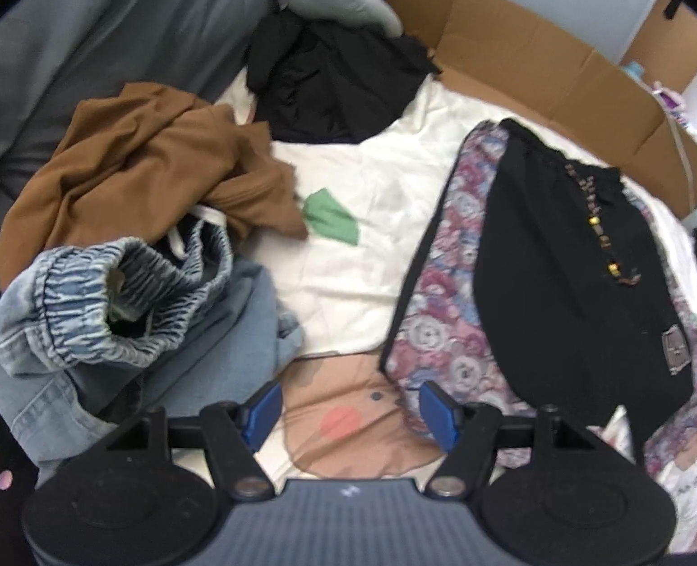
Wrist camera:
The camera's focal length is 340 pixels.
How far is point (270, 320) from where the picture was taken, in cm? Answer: 27.7 centimetres
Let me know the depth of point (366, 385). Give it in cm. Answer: 29.7 centimetres
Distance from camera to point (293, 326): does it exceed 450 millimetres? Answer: no
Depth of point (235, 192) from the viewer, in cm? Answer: 28.5 centimetres
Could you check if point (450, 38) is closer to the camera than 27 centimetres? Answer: no
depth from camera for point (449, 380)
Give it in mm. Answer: 273 millimetres
